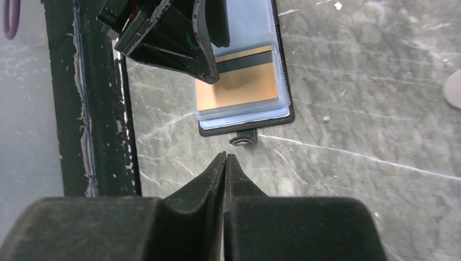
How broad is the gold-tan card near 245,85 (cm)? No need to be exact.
5 cm
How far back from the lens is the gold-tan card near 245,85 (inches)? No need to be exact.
9 in
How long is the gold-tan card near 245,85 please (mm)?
84 mm
